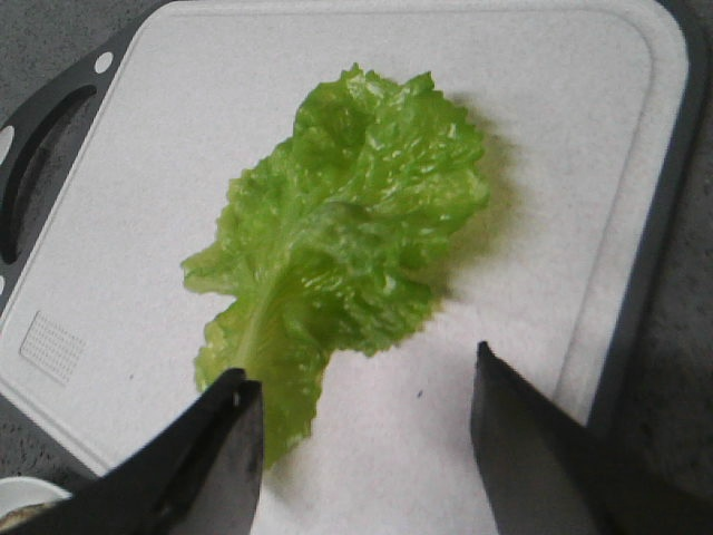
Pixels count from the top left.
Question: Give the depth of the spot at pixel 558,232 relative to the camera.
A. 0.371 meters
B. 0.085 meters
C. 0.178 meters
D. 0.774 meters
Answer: C. 0.178 meters

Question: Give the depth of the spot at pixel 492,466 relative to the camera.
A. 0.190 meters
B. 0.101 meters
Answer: B. 0.101 meters

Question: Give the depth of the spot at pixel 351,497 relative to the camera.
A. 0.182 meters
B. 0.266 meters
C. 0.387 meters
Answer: A. 0.182 meters

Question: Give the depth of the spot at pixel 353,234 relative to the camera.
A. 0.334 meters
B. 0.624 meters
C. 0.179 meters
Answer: C. 0.179 meters

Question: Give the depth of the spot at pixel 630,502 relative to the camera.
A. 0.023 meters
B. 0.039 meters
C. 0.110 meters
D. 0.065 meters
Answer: D. 0.065 meters

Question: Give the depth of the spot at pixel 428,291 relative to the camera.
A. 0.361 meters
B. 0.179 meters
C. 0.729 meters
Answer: B. 0.179 meters

